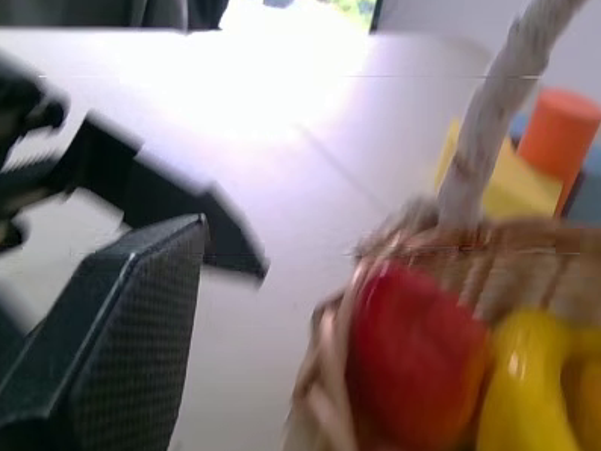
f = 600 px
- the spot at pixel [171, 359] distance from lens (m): 0.086
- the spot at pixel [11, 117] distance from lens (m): 0.160
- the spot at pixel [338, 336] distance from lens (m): 0.179
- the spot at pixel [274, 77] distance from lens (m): 0.591
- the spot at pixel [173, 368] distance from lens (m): 0.086
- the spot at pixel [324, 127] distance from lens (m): 0.513
